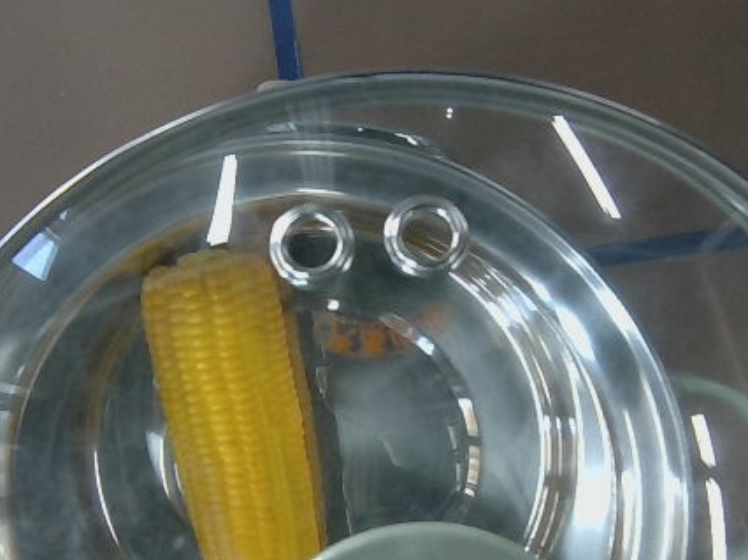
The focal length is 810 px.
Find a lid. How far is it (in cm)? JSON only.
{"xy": [524, 265], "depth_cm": 25.3}
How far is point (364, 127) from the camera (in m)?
0.217
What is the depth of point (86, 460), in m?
0.260
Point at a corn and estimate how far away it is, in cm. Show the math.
Pixel: (223, 344)
Endpoints: (175, 454), (312, 423)
Apparent size = √((312 - 175)² + (454 - 423)²) = 140 px
Actual size ≈ 4.6 cm
Distance = focal length × actual size / apparent size = 810 × 4.6 / 140 = 26.6 cm
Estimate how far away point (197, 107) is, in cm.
36.7
